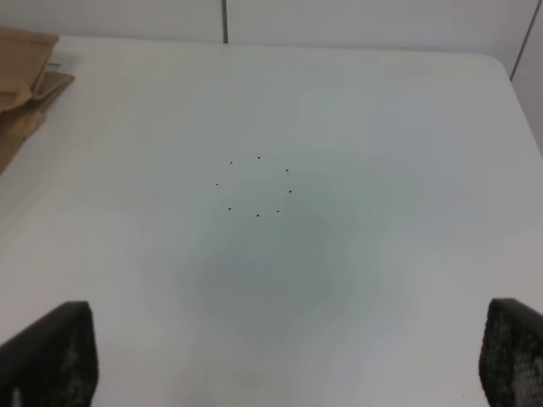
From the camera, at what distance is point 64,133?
1.967 feet

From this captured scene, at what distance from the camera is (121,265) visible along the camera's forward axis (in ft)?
1.553

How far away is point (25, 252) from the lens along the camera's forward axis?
48.2cm

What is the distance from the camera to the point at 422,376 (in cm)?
40.7

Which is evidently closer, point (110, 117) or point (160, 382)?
point (160, 382)

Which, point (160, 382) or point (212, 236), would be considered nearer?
point (160, 382)

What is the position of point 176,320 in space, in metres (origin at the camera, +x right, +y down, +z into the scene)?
(-0.081, 0.098, 0.436)

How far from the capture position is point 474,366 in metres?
0.413

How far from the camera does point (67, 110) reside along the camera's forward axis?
0.630 meters

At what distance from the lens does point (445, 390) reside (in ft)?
1.314

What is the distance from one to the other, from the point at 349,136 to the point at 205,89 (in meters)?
0.200

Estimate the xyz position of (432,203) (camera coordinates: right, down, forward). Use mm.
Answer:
(163, 0, 534)

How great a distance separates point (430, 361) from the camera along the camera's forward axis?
416 mm

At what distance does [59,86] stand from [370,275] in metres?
0.456

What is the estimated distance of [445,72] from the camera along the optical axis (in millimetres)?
703

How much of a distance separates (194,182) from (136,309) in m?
0.159

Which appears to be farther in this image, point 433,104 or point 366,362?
point 433,104

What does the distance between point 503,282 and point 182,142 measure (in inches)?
14.34

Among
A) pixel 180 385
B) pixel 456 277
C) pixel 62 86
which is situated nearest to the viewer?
pixel 180 385

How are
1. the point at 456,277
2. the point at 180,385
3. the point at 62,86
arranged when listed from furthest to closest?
the point at 62,86 → the point at 456,277 → the point at 180,385

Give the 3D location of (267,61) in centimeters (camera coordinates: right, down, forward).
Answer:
(-0.8, -19.8, 71.7)

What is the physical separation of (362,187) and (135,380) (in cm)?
29.2

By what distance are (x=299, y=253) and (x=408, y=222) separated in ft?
0.386
